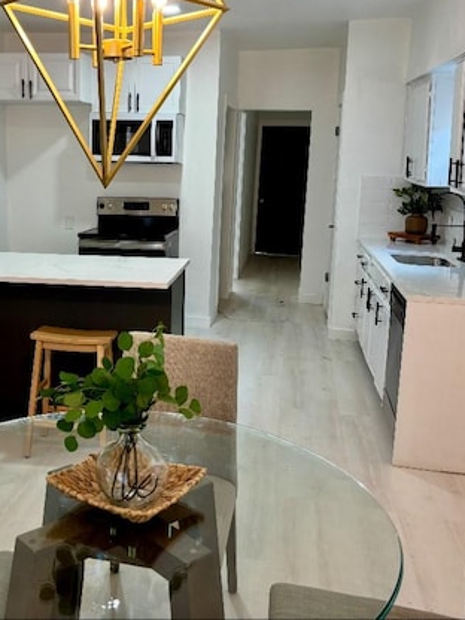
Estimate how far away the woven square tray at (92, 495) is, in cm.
165.8
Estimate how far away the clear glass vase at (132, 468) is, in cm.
157.0
